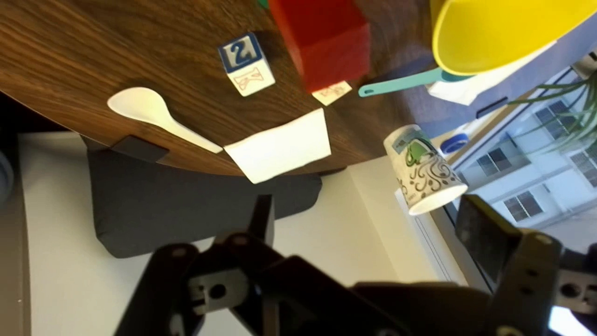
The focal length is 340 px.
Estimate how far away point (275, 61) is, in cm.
30.2
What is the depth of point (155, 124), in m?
0.30
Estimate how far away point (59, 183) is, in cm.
151.0
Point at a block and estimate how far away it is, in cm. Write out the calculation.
Pixel: (247, 69)
Edges: (234, 39), (257, 90)
Size in pixels = √((257 − 234)² + (90 − 39)²) = 56 px
Physical size ≈ 4.2 cm
Depth = focal length × physical size / size in pixels = 340 × 4.2 / 56 = 25.5 cm
